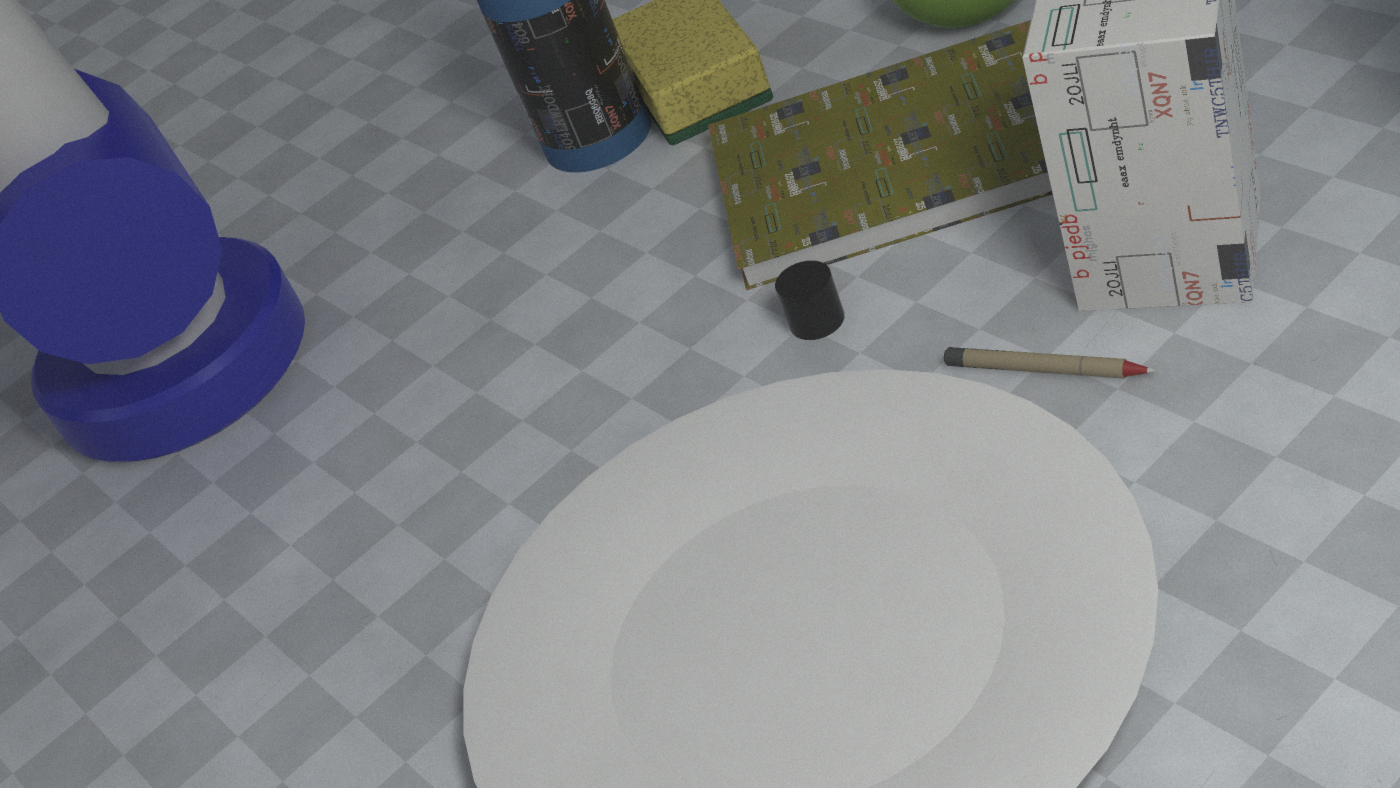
**From where this photo was taken, how far away is the spot at (135, 413)?
(A) 87.0 cm
(B) 143.9 cm**
A

**Quick check: how far is the pen @ (1043, 363) from the sponge @ (692, 64)?
(A) 60.1 cm
(B) 28.8 cm**
B

**Under 100 cm from the camera, the spot at (755, 697)?
(A) No
(B) Yes**
B

